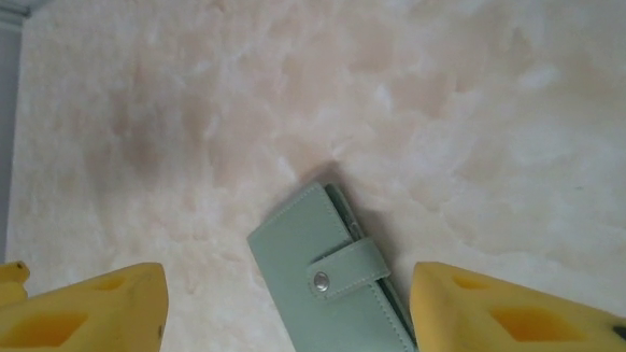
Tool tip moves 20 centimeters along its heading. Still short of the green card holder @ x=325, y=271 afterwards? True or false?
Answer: False
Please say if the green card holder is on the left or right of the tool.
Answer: Right
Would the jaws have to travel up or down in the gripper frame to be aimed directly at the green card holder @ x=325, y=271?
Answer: Down
